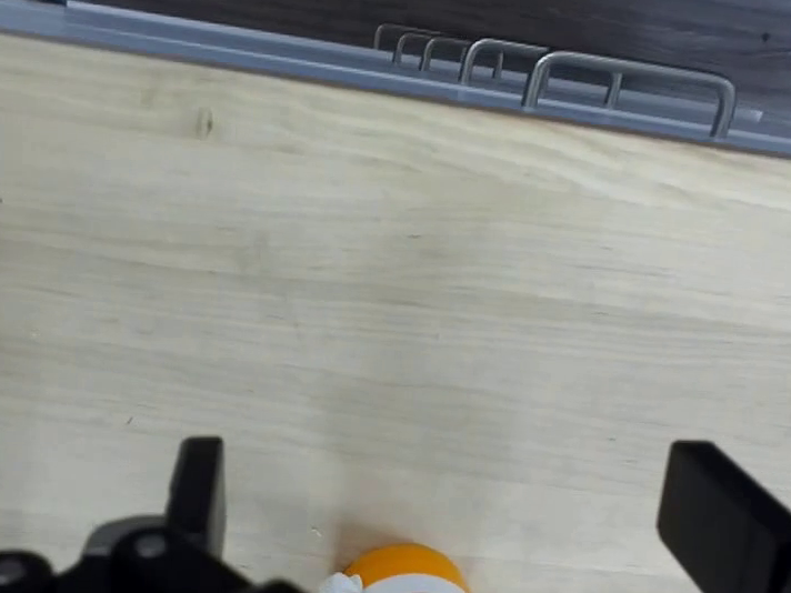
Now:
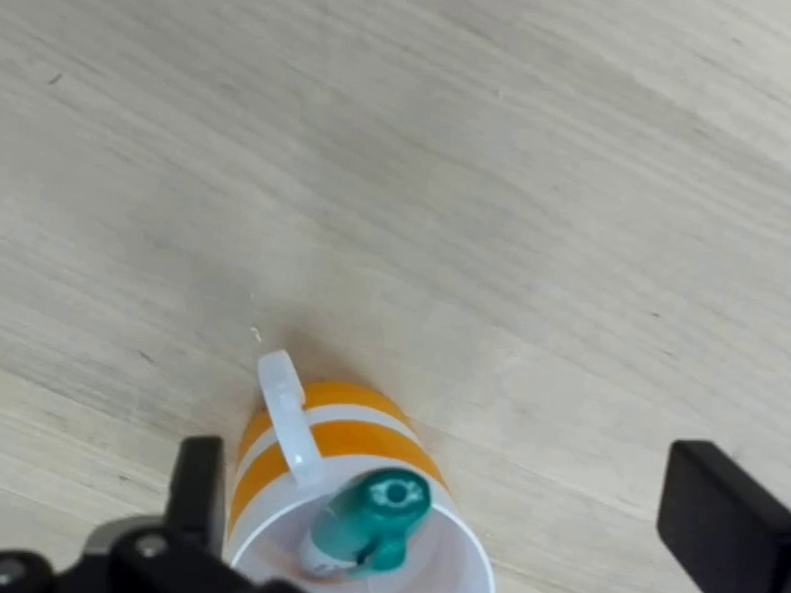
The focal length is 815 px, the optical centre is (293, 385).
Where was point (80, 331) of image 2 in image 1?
hidden
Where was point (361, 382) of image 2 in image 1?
[403, 542]
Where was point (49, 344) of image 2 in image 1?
hidden
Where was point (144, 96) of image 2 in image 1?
[191, 412]
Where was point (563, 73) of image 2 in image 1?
[482, 309]
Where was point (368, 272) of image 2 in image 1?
[383, 472]
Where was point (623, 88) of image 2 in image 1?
[531, 304]
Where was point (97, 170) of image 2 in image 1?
hidden
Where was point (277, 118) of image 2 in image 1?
[285, 398]
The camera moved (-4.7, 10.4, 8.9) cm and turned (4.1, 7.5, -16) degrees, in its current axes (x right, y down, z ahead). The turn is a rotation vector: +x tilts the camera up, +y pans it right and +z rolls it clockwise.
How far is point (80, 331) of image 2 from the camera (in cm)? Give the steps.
Match in image 1: hidden, so can't triangulate
Estimated depth ≈ 27.0 cm
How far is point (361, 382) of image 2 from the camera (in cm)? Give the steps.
Match in image 1: (403, 542)
Lens distortion: small
With the camera's turn undone = (403, 542) rotated by (-4.1, -7.5, 16) degrees = (242, 612)
Parallax in y = 612 - 382 = 230 px
Pixels from centre = 612 - 385 = 227 px
Depth = (focal length × move down - pixels from centre × move ahead) / parallax = (815 × 10.4 - 227 × 8.9) / 230 = (8476 - 2020.3) / 230 = 6455.7 / 230 = 28.1 cm
